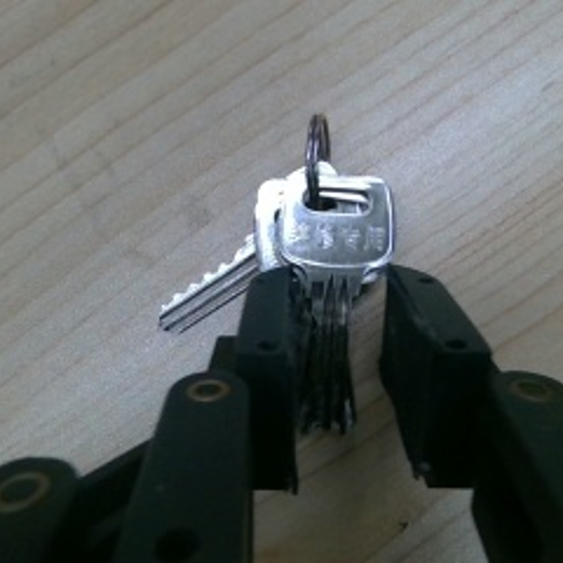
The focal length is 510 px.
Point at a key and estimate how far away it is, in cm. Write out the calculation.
Pixel: (334, 238)
Endpoints: (335, 174), (335, 423)
Apparent size = 423 − 174 = 249 px
Physical size ≈ 5.0 cm
Distance from the camera = focal length × physical size / apparent size = 510 × 5.0 / 249 = 10.2 cm
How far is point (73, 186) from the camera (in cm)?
12.0
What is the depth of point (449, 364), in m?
0.071
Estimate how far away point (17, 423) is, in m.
0.114
